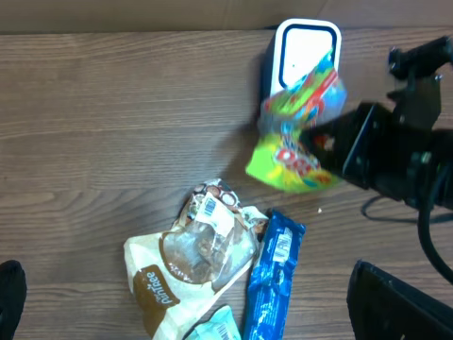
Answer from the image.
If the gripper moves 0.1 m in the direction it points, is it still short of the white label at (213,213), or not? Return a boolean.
True
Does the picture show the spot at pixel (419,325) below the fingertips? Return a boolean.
True
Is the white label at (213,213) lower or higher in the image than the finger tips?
Higher
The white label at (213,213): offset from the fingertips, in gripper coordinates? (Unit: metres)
0.040 to the right, 0.155 down, 0.266 forward
